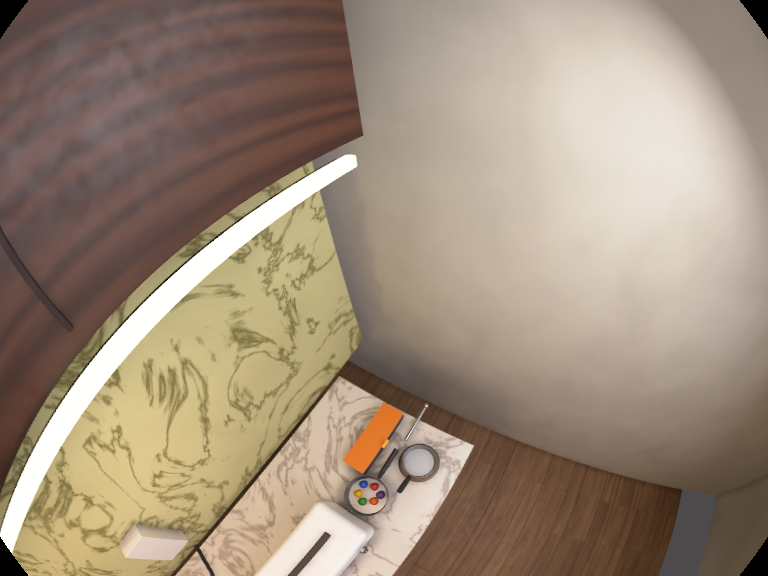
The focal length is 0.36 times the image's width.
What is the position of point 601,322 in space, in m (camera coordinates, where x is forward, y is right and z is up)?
(0.724, 0.734, -0.116)

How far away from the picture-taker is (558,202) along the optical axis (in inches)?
23.45

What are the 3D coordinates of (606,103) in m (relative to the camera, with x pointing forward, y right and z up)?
(0.361, 0.482, 0.399)

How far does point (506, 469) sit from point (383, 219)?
1.865m

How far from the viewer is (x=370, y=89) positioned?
25.92 inches

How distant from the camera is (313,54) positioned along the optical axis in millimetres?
340

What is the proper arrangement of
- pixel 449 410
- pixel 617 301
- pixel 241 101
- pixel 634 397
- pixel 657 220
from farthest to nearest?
pixel 449 410 → pixel 634 397 → pixel 617 301 → pixel 657 220 → pixel 241 101

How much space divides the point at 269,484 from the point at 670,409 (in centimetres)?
185.9

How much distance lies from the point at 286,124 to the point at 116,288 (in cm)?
34.6

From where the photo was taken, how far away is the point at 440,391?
1760 millimetres

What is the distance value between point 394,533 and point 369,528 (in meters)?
0.125

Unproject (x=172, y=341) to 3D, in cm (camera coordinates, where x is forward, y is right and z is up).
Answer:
(55.5, -54.4, -13.8)

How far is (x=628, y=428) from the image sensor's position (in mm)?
917

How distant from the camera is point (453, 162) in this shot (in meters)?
0.699

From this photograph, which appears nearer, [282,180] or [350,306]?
[282,180]

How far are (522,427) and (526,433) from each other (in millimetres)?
100

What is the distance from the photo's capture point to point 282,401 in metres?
1.029

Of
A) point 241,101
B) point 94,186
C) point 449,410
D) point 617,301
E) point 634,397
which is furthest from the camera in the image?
point 449,410

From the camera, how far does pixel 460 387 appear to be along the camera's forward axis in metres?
1.565

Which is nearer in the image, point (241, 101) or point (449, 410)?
point (241, 101)

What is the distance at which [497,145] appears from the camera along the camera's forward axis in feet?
1.951

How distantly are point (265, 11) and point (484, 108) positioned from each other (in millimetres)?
525

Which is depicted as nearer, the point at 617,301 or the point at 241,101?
the point at 241,101
